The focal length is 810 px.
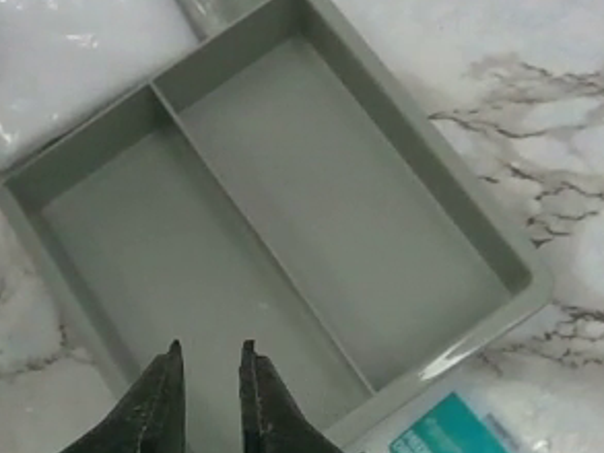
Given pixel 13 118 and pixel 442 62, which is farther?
pixel 442 62

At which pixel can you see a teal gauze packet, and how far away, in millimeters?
(456, 451), 287 millimeters

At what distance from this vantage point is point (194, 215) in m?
0.320

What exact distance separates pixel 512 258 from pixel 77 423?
170mm

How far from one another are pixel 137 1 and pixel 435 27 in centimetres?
12.0

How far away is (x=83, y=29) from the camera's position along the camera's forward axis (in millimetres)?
311

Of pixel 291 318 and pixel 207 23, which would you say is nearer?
pixel 291 318

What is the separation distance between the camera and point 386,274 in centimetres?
30.8

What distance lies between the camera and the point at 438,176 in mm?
294

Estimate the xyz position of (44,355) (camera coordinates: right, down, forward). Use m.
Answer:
(-0.101, 0.050, 0.309)

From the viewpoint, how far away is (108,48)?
311 mm

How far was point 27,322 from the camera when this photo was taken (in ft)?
1.027

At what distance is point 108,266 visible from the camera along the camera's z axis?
1.039 feet

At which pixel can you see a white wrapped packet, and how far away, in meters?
(64, 19), 0.311 meters

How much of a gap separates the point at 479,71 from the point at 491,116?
0.020m

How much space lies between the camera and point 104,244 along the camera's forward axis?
0.319 m

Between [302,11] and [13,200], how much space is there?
13.2 cm

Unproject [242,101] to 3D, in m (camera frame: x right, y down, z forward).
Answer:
(-0.025, -0.050, 0.331)

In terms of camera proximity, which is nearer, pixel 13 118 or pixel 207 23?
pixel 13 118
